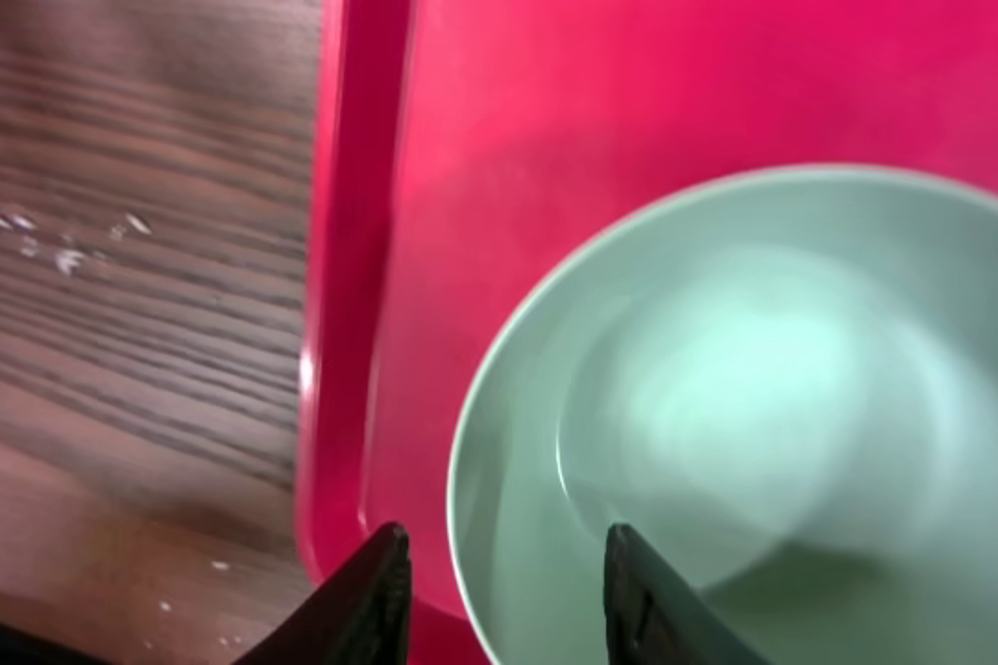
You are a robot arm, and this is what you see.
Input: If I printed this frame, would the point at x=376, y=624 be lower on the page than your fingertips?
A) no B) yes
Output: B) yes
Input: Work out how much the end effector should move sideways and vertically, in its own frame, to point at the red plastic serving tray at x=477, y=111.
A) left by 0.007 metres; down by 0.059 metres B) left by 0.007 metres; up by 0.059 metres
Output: B) left by 0.007 metres; up by 0.059 metres
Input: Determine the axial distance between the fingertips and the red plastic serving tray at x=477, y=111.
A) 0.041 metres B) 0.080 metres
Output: B) 0.080 metres
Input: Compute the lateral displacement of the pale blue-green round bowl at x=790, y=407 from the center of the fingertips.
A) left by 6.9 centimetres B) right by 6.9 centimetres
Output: B) right by 6.9 centimetres
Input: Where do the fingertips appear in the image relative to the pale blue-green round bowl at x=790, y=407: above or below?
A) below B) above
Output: A) below
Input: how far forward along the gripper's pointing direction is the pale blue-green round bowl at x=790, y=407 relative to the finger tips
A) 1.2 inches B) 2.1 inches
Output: B) 2.1 inches
